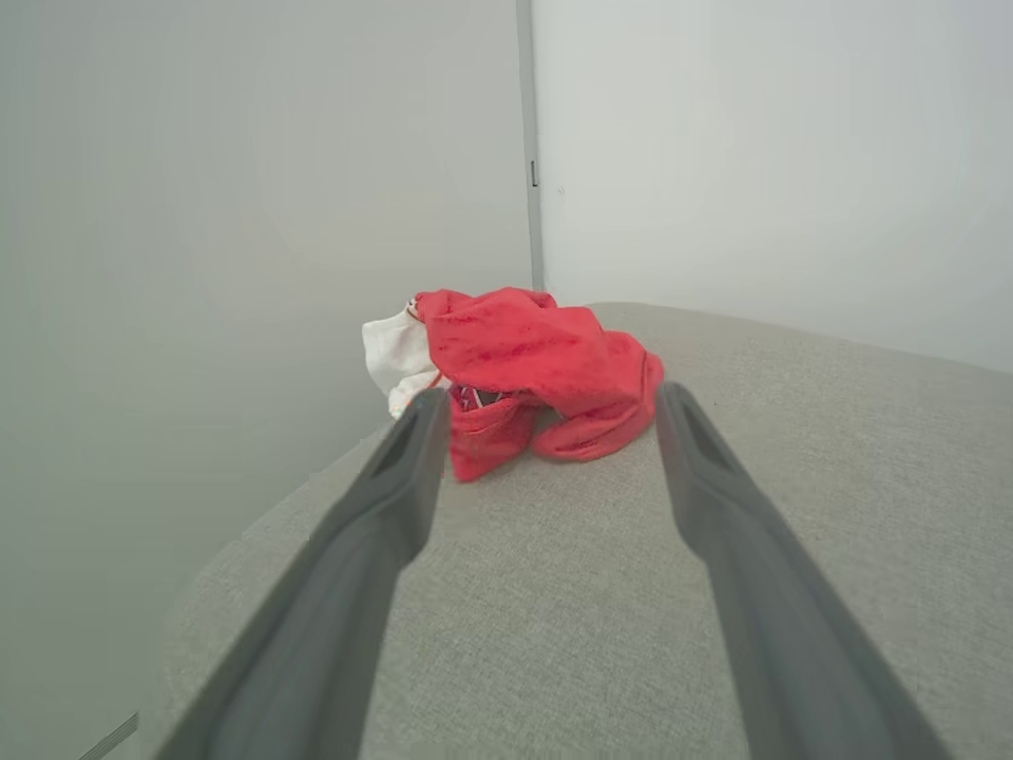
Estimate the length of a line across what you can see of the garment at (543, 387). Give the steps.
Real size ≈ 11.2 cm
Edge pixels: (525, 289), (556, 459)
Apparent size = √((556 - 525)² + (459 - 289)²) = 173 px
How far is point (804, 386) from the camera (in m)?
0.382
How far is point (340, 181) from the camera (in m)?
0.518
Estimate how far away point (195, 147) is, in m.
0.410
